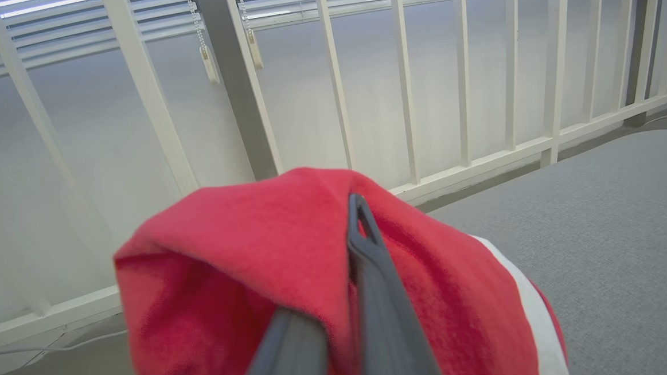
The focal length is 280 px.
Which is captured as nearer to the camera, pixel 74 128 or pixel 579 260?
pixel 579 260

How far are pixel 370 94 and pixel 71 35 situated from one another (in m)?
0.772

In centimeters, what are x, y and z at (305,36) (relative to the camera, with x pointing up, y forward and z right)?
(42.0, 77.3, -7.8)

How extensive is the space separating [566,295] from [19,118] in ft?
3.533

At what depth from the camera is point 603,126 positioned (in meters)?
1.048

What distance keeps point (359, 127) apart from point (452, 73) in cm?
34.3

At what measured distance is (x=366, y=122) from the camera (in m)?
0.888

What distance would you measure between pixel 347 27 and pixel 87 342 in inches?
40.74

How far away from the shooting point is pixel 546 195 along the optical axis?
0.383m

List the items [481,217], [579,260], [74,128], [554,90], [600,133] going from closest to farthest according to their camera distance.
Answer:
[579,260] → [481,217] → [74,128] → [554,90] → [600,133]

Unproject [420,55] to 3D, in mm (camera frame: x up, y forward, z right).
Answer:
(390, 822, 257)

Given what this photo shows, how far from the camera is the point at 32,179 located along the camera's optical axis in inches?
27.63

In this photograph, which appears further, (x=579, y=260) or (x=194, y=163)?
(x=194, y=163)

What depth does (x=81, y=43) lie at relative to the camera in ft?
2.084

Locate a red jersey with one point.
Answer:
[242, 273]

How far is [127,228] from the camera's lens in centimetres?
82.4

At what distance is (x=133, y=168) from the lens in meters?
0.779

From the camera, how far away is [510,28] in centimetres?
74.2
